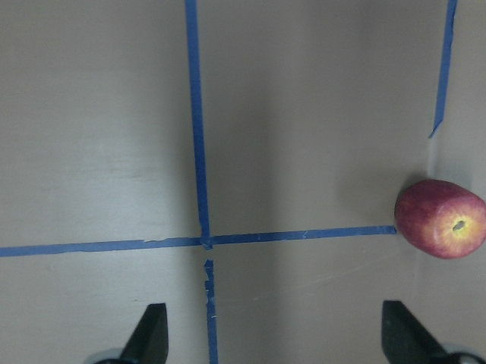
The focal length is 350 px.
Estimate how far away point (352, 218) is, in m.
0.375
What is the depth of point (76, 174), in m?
0.332
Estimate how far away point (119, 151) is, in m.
0.331
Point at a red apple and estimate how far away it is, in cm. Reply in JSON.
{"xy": [439, 215], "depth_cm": 31.8}
